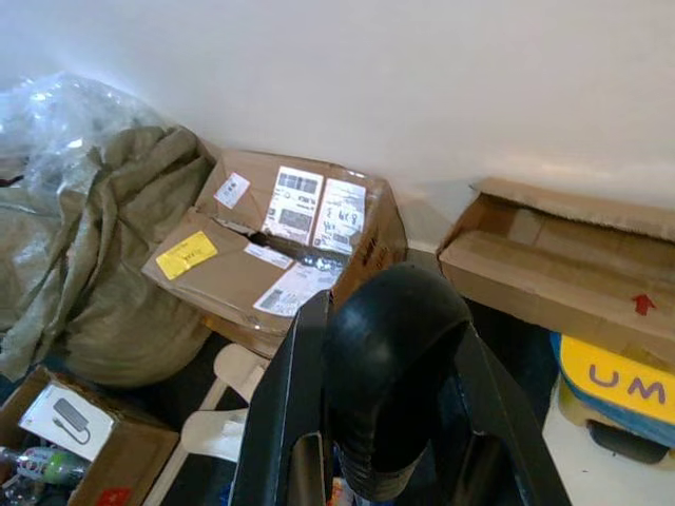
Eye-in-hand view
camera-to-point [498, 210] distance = 568mm
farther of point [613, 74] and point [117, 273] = Point [117, 273]
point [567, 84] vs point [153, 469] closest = Point [567, 84]
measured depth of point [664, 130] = 436mm
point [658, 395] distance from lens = 465mm
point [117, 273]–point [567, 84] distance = 770mm
